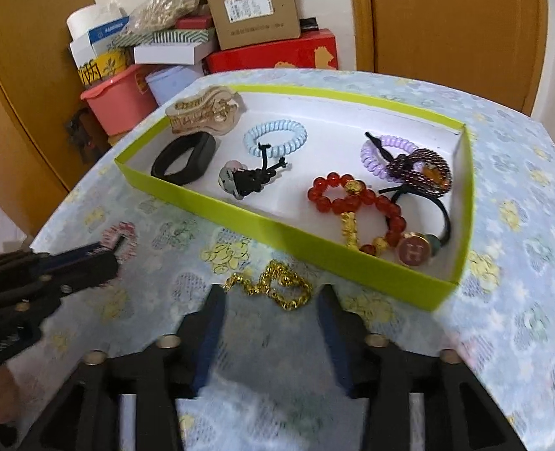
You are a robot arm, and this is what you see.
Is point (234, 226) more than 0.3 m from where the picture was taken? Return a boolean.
false
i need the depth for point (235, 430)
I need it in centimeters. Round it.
Point (235, 430) sits about 9 cm away.
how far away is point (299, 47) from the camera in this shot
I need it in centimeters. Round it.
Roughly 62 cm.
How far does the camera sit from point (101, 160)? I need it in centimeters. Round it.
28 cm or so.
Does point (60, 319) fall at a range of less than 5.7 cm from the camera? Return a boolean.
false
